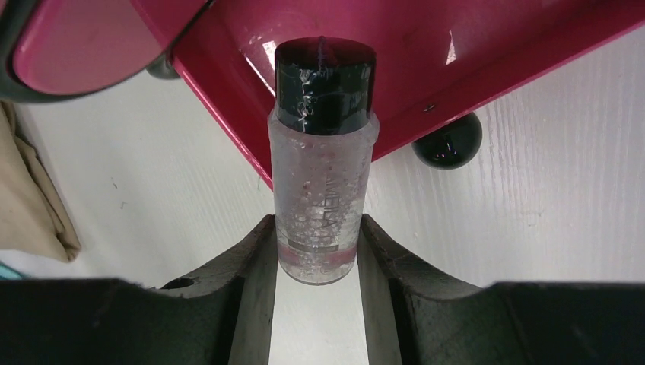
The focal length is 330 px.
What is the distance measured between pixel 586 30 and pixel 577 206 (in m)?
0.09

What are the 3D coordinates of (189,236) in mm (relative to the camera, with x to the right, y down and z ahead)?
(-105, 42, 262)

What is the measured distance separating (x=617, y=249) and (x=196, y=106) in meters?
0.25

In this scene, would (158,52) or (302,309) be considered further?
(302,309)

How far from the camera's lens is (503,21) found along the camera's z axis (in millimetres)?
145

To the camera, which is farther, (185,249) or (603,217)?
(185,249)

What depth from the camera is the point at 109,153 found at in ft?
0.82

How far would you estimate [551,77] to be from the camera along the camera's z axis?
5.84 inches

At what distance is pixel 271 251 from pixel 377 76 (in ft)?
0.35

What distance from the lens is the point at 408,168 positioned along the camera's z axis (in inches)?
7.31

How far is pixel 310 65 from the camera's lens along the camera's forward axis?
0.08 meters

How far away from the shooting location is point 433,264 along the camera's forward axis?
206 mm

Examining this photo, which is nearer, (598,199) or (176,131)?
(598,199)

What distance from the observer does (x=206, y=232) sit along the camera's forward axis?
254 millimetres

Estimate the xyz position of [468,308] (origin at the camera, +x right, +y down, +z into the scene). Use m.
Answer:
(0.019, 0.016, 0.041)

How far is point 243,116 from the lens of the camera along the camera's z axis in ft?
0.56

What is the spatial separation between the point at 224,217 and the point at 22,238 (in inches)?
8.76

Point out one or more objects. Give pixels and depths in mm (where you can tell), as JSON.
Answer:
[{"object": "clear vial", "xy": [322, 183]}, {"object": "round black knob", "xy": [449, 145], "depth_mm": 150}]
